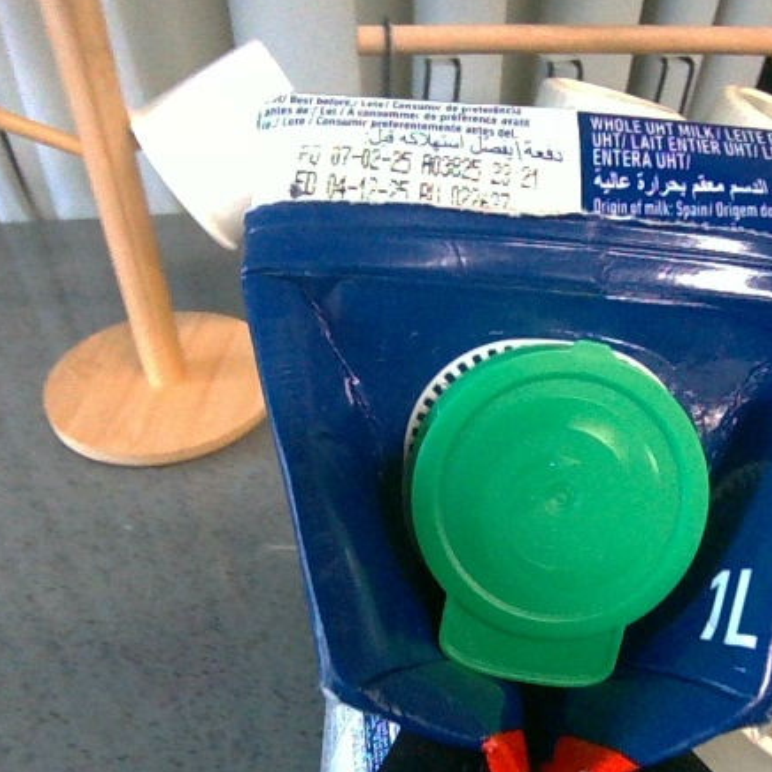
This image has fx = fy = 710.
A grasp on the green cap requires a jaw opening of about 1.2 inches.
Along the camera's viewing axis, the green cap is 2.8 inches out.
